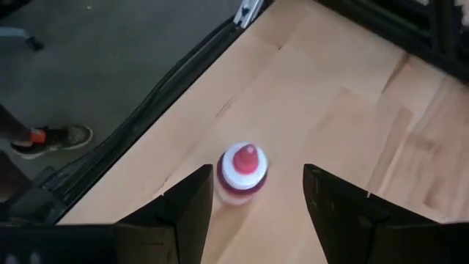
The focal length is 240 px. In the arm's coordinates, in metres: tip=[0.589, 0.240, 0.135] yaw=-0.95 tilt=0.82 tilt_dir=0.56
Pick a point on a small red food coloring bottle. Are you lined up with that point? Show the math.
Small red food coloring bottle: pixel (242, 170)
Where the gripper would land if it went straight down: (251, 192)
Gap right in the image ≈ -0.007 m
Gap up in the image ≈ 0.009 m
Image right, in the arm's axes = (cos(yaw), sin(yaw)) = (cos(-0.95), sin(-0.95)) = (0.582, -0.813)
Image up, in the arm's axes = (-sin(yaw), cos(yaw)) = (0.813, 0.582)
Move = gap right * image right + gap up * image up = -0.007 * (0.582, -0.813) + 0.009 * (0.813, 0.582) = (0.003, 0.011) m
Target = tip + move = (0.589, 0.240) + (0.003, 0.011) = (0.592, 0.251) m
Distance to move = sqrt(0.003^2 + 0.011^2) = 0.011 m
Lined up (within 0.02 m)? 0.011 < 0.02, so yes
